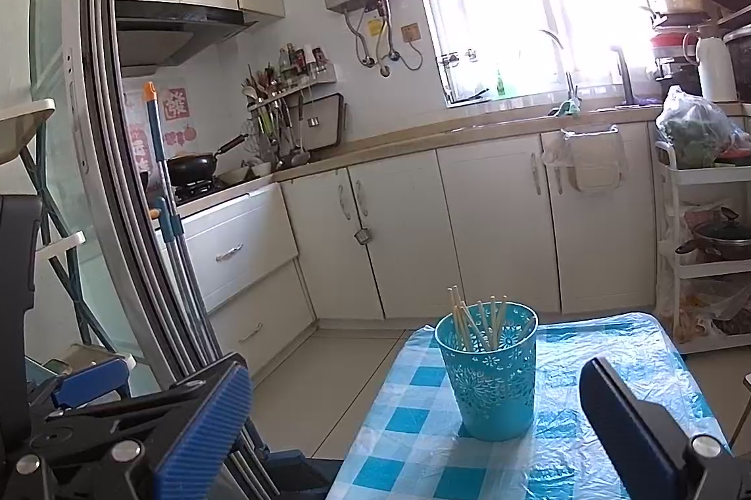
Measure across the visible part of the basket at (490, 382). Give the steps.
Physical size ≈ 10.7 cm
Opposite edges: (450, 383), (535, 365)
Size in pixels = √((535 − 450)² + (383 − 365)²) = 87 px
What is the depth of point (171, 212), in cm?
65.0
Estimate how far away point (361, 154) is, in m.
1.50
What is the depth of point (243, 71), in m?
1.99
